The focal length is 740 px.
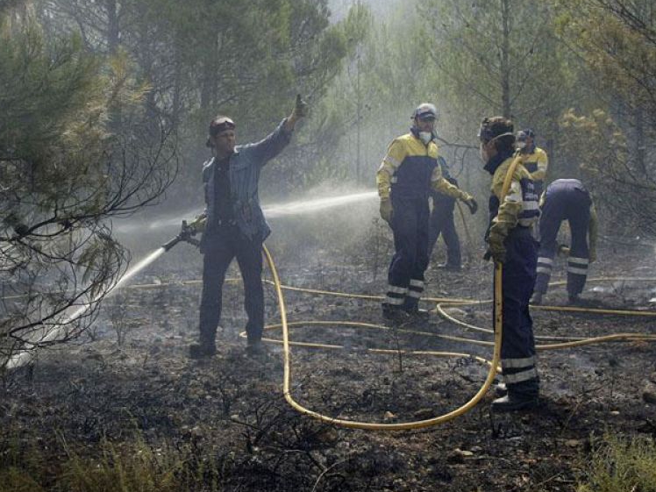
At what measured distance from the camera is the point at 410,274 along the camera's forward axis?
24.4ft

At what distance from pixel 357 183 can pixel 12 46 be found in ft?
50.5

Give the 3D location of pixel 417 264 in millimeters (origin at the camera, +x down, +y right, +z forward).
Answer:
(185, 904, 7444)

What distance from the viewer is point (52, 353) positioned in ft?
21.0

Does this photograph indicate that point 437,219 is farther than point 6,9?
Yes

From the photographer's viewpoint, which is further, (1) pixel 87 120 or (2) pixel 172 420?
(1) pixel 87 120

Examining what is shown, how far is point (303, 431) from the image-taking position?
4099mm

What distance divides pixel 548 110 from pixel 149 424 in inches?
449

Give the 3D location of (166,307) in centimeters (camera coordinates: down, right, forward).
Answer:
(70, -184, 839)

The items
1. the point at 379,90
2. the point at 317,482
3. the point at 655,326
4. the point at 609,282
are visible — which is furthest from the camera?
the point at 379,90

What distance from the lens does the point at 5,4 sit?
5671mm

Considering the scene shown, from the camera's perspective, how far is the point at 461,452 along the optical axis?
3853 mm

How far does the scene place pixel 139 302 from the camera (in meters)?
8.80

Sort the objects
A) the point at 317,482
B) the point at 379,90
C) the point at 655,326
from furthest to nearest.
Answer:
the point at 379,90
the point at 655,326
the point at 317,482

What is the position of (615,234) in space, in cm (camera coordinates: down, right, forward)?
(-21, 533, 1375)

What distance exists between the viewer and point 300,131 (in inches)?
681

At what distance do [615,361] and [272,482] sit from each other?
3.40 metres

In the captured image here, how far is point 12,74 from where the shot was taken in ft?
16.0

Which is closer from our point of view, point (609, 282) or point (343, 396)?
point (343, 396)

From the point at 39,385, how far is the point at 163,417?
1505 mm

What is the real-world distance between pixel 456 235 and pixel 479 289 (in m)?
1.78

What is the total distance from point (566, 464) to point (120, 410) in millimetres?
2669

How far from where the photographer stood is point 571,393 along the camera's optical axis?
5049 millimetres
